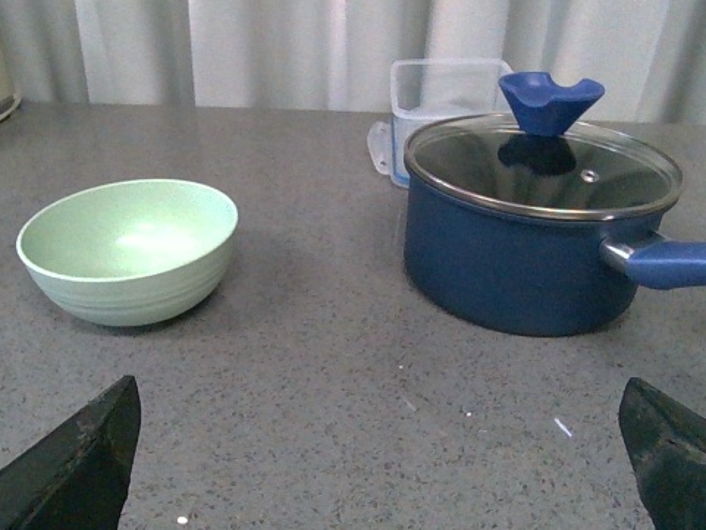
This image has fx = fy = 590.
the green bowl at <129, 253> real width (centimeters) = 12.4
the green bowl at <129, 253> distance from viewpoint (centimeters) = 42.9
